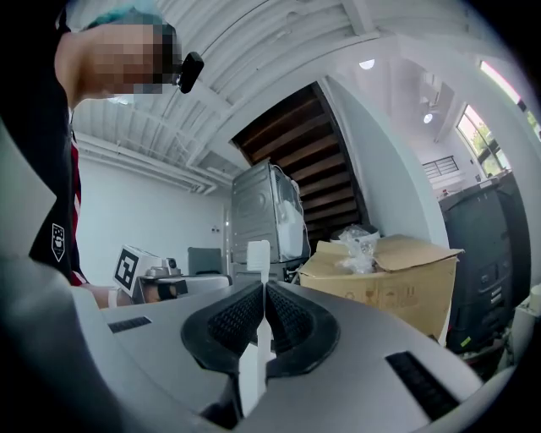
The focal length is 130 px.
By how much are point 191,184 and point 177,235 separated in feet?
3.247

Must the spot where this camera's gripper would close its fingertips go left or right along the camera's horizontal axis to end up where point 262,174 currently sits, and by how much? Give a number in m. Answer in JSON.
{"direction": "left", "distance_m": 0.065}

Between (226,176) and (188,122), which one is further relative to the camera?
(226,176)

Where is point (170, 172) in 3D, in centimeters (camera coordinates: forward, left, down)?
(176.3, 169.1, -70.9)

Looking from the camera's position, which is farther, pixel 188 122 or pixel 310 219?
pixel 310 219

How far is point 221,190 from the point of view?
2.737 m

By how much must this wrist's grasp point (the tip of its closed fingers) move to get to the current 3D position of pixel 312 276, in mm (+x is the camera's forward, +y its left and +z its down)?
(318, -157, 171)

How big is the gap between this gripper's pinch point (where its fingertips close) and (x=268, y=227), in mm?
802

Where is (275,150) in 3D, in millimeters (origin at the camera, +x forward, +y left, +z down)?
(1651, -69, -885)

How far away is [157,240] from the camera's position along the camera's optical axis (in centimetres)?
159.6

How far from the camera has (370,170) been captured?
1091mm

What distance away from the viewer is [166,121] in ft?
3.854

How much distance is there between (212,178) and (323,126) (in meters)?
2.027

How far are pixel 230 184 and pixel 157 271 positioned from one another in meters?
2.383

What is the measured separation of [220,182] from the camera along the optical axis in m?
2.325

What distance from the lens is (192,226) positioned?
2138 mm

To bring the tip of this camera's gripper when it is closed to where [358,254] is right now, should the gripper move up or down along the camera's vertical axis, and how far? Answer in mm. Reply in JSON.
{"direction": "down", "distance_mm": 102}

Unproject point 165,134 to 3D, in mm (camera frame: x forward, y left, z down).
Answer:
(1371, 1555, -1181)

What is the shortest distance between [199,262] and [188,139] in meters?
1.944

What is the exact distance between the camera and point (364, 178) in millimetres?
1541

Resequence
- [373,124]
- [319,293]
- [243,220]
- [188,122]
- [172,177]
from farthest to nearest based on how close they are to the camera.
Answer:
[172,177] → [188,122] → [243,220] → [373,124] → [319,293]

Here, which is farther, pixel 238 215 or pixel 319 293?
pixel 238 215

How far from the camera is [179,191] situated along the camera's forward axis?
208.9cm

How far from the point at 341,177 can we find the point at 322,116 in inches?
35.14

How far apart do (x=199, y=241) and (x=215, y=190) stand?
3.757ft

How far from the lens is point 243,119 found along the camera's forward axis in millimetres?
1260

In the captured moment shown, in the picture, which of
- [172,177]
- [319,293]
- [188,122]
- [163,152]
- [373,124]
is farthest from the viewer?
[172,177]
